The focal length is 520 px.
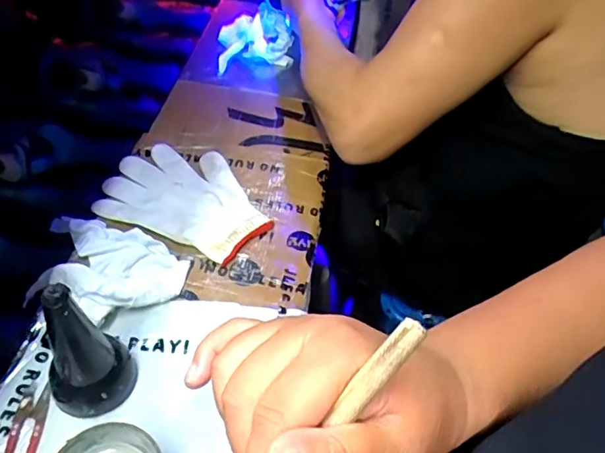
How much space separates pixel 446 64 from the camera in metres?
0.572

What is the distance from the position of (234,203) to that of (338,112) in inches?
6.23

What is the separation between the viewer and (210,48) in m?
0.843

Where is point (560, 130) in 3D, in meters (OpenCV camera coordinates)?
(0.283, -0.105, 0.574)

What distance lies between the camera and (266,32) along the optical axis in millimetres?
890

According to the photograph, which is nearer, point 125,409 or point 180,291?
point 125,409

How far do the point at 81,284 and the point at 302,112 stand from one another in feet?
1.288

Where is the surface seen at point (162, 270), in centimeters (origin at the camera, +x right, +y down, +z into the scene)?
(-14.6, 4.6, 54.4)

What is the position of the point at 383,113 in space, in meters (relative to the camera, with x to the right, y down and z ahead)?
(0.086, -0.120, 0.554)

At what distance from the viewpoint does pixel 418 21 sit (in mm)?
490

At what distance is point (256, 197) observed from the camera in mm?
626

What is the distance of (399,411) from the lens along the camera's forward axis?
20.9 cm

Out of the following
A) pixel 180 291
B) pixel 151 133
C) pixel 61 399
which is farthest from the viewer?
pixel 151 133

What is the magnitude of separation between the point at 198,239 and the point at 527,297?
36.2cm

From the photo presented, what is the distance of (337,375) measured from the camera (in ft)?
0.662

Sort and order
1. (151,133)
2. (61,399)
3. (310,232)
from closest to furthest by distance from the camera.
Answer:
(61,399) < (310,232) < (151,133)

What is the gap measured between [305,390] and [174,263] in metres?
0.376

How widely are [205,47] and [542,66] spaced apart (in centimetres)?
52.4

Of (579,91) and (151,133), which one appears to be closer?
(579,91)

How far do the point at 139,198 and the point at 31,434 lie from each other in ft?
0.902

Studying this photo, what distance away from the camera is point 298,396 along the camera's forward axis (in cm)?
19.7

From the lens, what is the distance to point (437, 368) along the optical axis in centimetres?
24.8

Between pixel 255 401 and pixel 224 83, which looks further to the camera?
pixel 224 83
